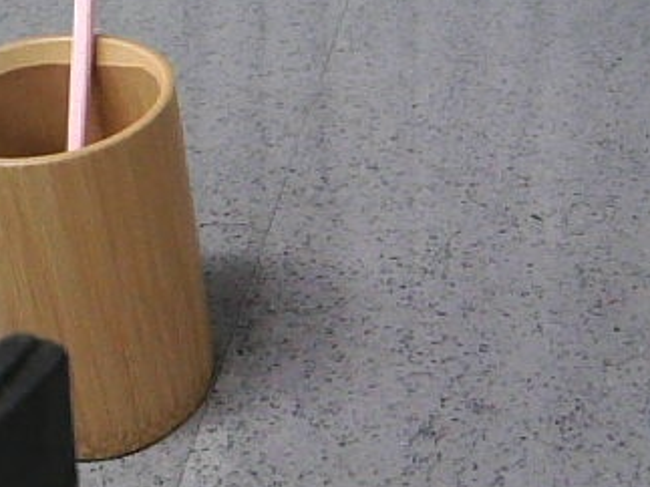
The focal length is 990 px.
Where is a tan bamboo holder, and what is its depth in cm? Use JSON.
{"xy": [77, 250], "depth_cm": 30.6}
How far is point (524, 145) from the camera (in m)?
0.512
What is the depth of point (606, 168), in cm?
49.2
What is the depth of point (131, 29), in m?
0.635
